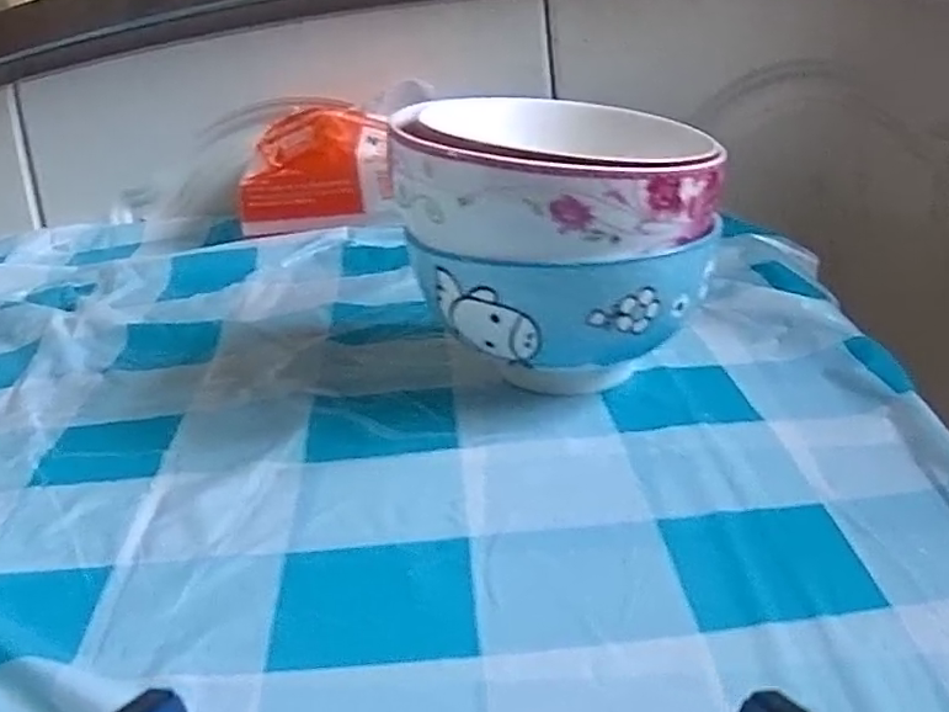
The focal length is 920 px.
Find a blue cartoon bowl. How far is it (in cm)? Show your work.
Position in the image: (556, 325)
Opposite edges: (438, 317), (695, 308)
Size in pixels = sqrt((695 - 438)^2 + (317 - 308)^2) = 257 px
True size ≈ 8.8 cm
Distance = focal length * true size / size in pixels = 920 * 8.8 / 257 = 31.5 cm
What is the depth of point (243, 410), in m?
0.342
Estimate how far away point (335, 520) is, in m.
0.274
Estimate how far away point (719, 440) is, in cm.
29.6
